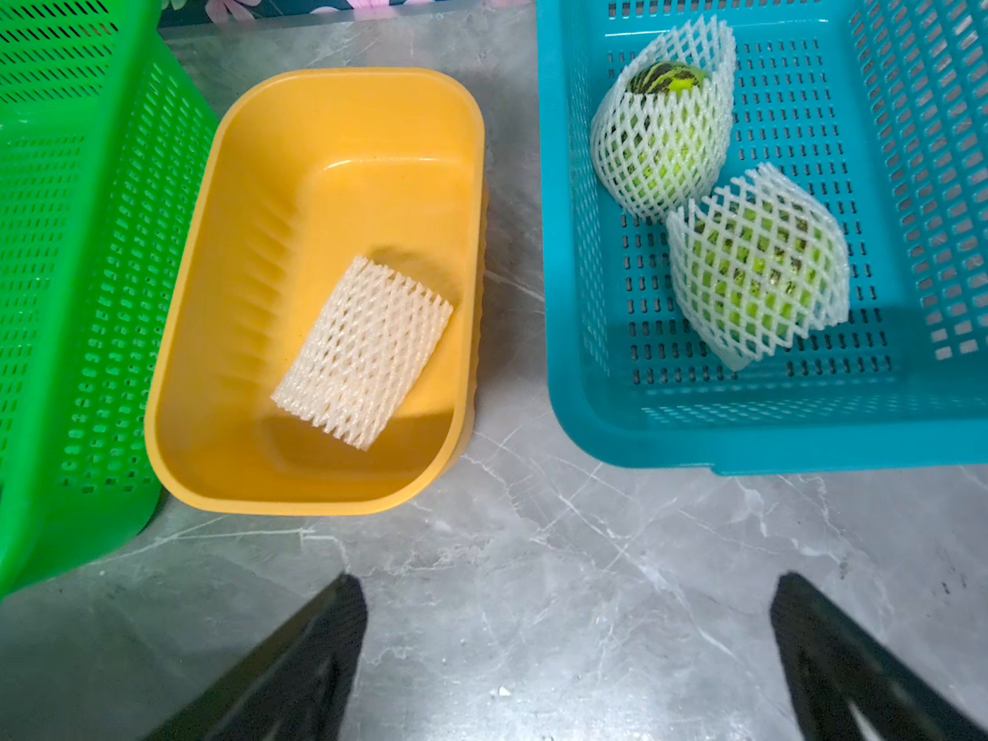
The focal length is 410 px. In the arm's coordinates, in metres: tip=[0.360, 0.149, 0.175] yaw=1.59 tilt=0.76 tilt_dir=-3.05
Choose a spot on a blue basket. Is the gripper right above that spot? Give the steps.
Blue basket: at (940, 114)
Where the gripper would land: (575, 533)
Gap right in the image ≈ 0.224 m
Gap up in the image ≈ 0.231 m
Image right, in the arm's axes = (cos(yaw), sin(yaw)) = (cos(1.59), sin(1.59)) = (-0.019, 1.000)
Image up, in the arm's axes = (-sin(yaw), cos(yaw)) = (-1.000, -0.019)
Move = gap right · image right + gap up · image up = 0.224 · (-0.019, 1.000) + 0.231 · (-1.000, -0.019) = (-0.235, 0.220) m
New position = tip + move = (0.360, 0.149) + (-0.235, 0.220) = (0.125, 0.369) m
Distance to move = √((-0.235)² + 0.220²) = 0.322 m
Lined up (within 0.02 m)? 0.322 ≥ 0.02, so no
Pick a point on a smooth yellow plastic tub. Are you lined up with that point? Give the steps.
Smooth yellow plastic tub: at (347, 160)
Where the gripper would land: (575, 533)
Gap right in the image ≈ -0.169 m
Gap up in the image ≈ 0.242 m
Image right, in the arm's axes = (cos(yaw), sin(yaw)) = (cos(1.59), sin(1.59)) = (-0.019, 1.000)
Image up, in the arm's axes = (-sin(yaw), cos(yaw)) = (-1.000, -0.019)
Move = gap right · image right + gap up · image up = -0.169 · (-0.019, 1.000) + 0.242 · (-1.000, -0.019) = (-0.239, -0.174) m
New position = tip + move = (0.360, 0.149) + (-0.239, -0.174) = (0.121, -0.025) m
Distance to move = √((-0.239)² + (-0.174)²) = 0.296 m
Lined up (within 0.02 m)? 0.296 ≥ 0.02, so no
